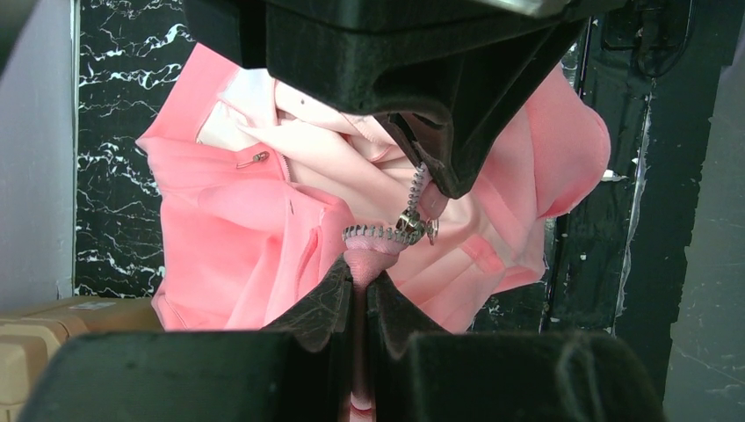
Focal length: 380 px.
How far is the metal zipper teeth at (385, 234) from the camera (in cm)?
12.7
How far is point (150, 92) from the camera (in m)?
0.550
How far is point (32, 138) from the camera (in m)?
0.562
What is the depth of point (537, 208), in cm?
20.7
